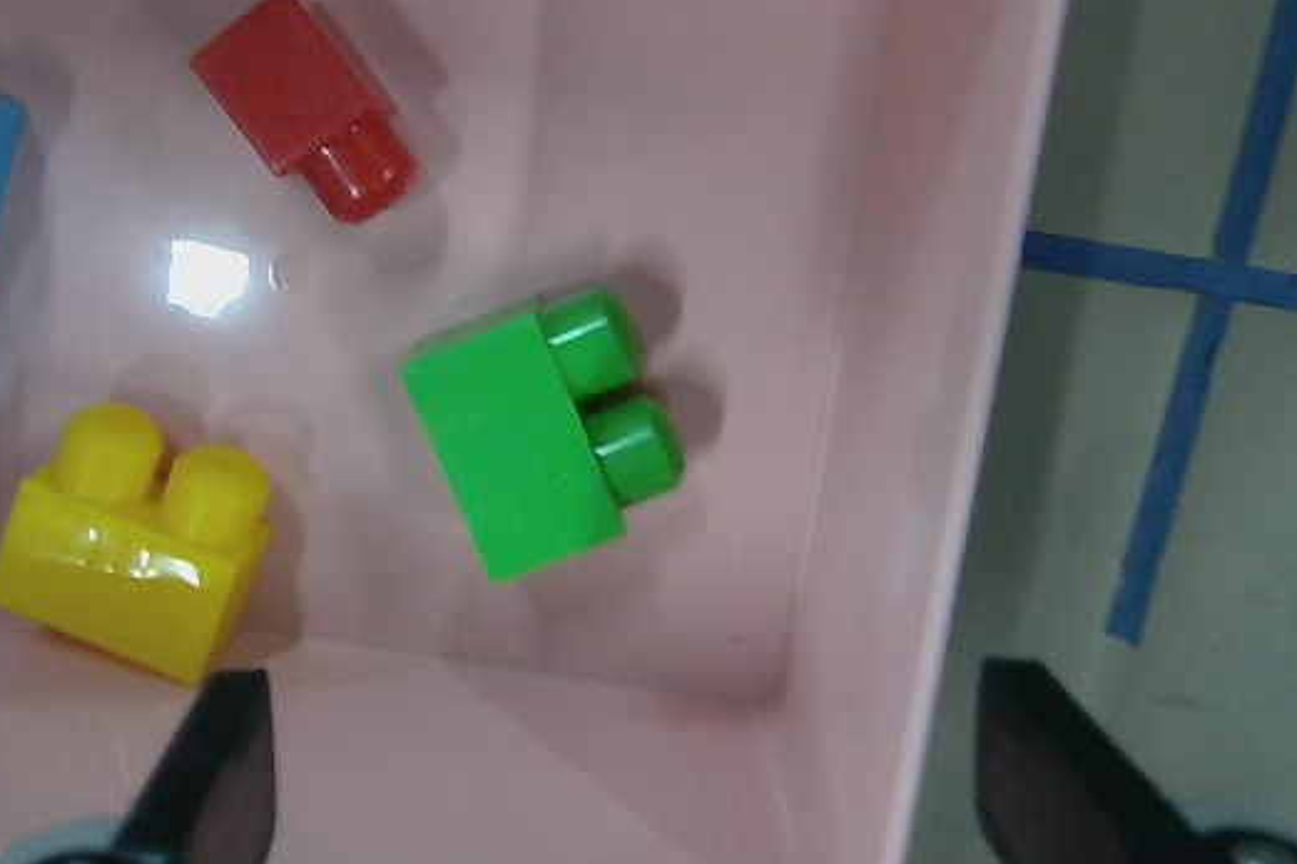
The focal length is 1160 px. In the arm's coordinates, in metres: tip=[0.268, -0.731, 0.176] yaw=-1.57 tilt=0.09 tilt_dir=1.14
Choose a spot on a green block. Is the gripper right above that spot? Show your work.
Green block: at (541, 474)
Spot straight below the gripper: (623, 455)
Gap right in the picture: about -0.021 m
Gap up in the picture: about -0.005 m
Picture right, in the arm's axes = (cos(yaw), sin(yaw)) = (cos(-1.57), sin(-1.57)) = (0.001, -1.000)
Picture up, in the arm's axes = (-sin(yaw), cos(yaw)) = (1.000, 0.001)
Move = gap right * picture right + gap up * picture up = -0.021 * (0.001, -1.000) + (-0.005) * (1.000, 0.001) = (-0.005, 0.021) m
Goal = tip + move = (0.268, -0.731) + (-0.005, 0.021) = (0.263, -0.710) m
Distance to move = sqrt((-0.005)^2 + 0.021^2) = 0.022 m
Lined up (within 0.02 m)? 0.022 >= 0.02, so no
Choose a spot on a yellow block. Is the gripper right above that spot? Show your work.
Yellow block: at (138, 571)
Spot straight below the gripper: (623, 455)
Gap right in the picture: about -0.131 m
Gap up in the picture: about -0.031 m
Picture right, in the arm's axes = (cos(yaw), sin(yaw)) = (cos(-1.57), sin(-1.57)) = (0.001, -1.000)
Picture up, in the arm's axes = (-sin(yaw), cos(yaw)) = (1.000, 0.001)
Move = gap right * picture right + gap up * picture up = -0.131 * (0.001, -1.000) + (-0.031) * (1.000, 0.001) = (-0.031, 0.131) m
Goal = tip + move = (0.268, -0.731) + (-0.031, 0.131) = (0.237, -0.600) m
Distance to move = sqrt((-0.031)^2 + 0.131^2) = 0.135 m
Lined up (within 0.02 m)? 0.135 >= 0.02, so no
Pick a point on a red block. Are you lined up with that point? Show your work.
Red block: at (287, 80)
Spot straight below the gripper: (623, 455)
Gap right in the picture: about -0.083 m
Gap up in the picture: about 0.098 m
Picture right, in the arm's axes = (cos(yaw), sin(yaw)) = (cos(-1.57), sin(-1.57)) = (0.001, -1.000)
Picture up, in the arm's axes = (-sin(yaw), cos(yaw)) = (1.000, 0.001)
Move = gap right * picture right + gap up * picture up = -0.083 * (0.001, -1.000) + 0.098 * (1.000, 0.001) = (0.098, 0.083) m
Goal = tip + move = (0.268, -0.731) + (0.098, 0.083) = (0.366, -0.648) m
Distance to move = sqrt(0.098^2 + 0.083^2) = 0.128 m
Lined up (within 0.02 m)? 0.128 >= 0.02, so no
